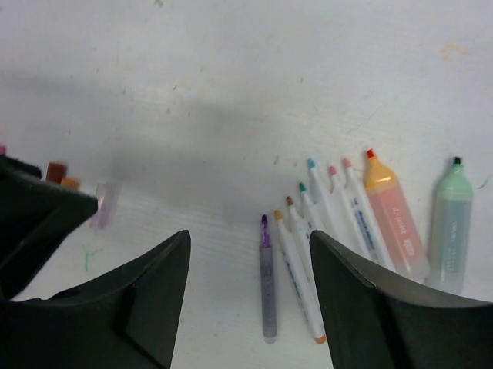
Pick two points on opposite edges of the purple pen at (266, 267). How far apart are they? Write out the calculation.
True size ≈ 10.9 cm
Edge pixels: (264, 214), (270, 342)
Size in the image = sqrt((270 - 264)^2 + (342 - 214)^2) = 128 px
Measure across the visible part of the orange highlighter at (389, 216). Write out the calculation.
True size ≈ 2.3 cm
Edge pixels: (378, 221), (408, 209)
Size in the image = sqrt((408 - 378)^2 + (221 - 209)^2) = 32 px
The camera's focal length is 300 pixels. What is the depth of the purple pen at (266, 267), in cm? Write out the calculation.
Depth = focal length * true size / size in the image = 300 * 10.9 / 128 = 25.5 cm
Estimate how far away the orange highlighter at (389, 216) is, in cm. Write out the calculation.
Depth = focal length * true size / size in the image = 300 * 2.3 / 32 = 21.6 cm
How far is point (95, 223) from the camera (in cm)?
26.4
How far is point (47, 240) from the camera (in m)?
0.161
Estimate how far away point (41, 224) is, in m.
0.153
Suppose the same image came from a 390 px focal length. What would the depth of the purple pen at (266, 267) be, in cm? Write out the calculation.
Depth = focal length * true size / size in the image = 390 * 10.9 / 128 = 33.2 cm
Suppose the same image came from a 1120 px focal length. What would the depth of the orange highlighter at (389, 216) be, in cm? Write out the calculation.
Depth = focal length * true size / size in the image = 1120 * 2.3 / 32 = 80.5 cm
